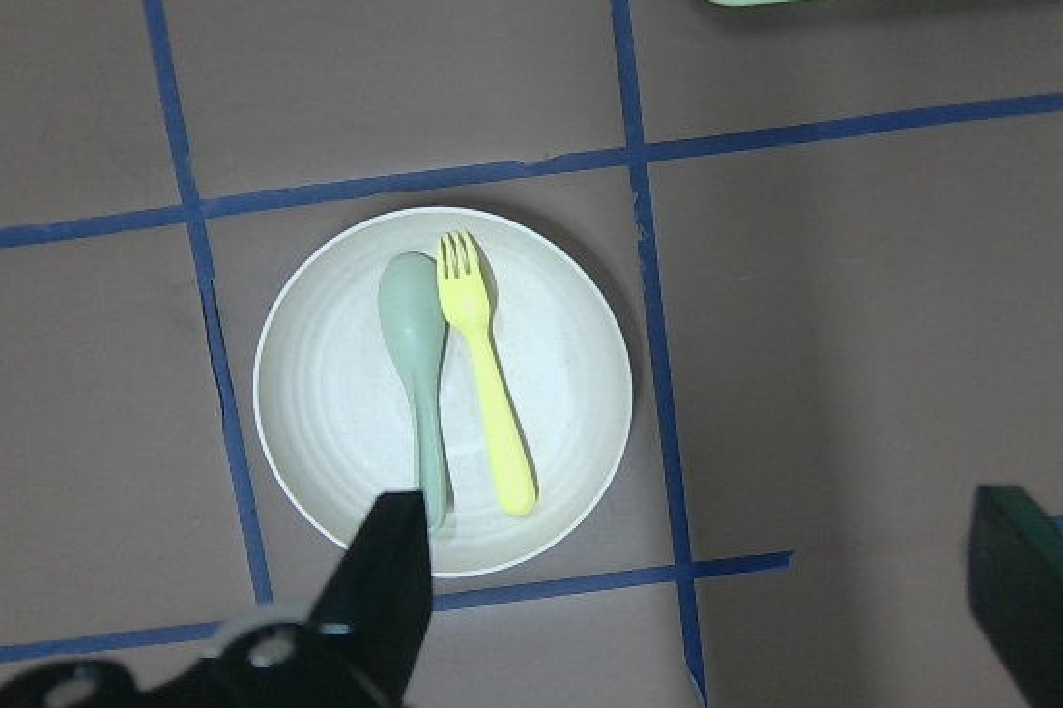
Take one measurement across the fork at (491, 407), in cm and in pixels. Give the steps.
Physical span ≈ 15.5 cm
Endpoints: (448, 235), (518, 514)
Apparent span = sqrt((518 - 448)^2 + (514 - 235)^2) = 288 px
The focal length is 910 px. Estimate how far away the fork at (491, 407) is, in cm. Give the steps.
Distance from the camera = focal length * physical span / apparent span = 910 * 15.5 / 288 = 49.0 cm
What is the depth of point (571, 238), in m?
0.488
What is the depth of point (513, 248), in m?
0.483
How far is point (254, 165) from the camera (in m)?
0.478
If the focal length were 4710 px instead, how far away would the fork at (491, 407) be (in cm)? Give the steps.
Distance from the camera = focal length * physical span / apparent span = 4710 * 15.5 / 288 = 253.5 cm
